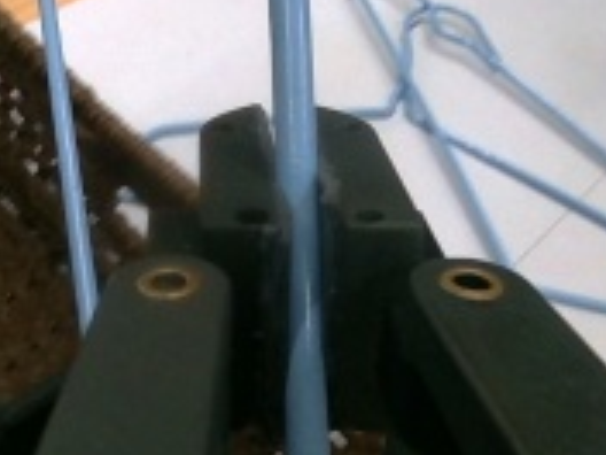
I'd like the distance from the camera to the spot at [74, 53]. Its depth is about 422 mm.
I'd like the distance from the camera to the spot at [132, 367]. Its depth is about 66 mm.
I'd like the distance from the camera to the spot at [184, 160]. Its depth is about 382 mm.
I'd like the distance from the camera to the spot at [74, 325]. Its depth is about 310 mm.
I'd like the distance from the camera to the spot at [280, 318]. Its depth is about 91 mm.
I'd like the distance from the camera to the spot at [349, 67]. Its depth is about 444 mm.
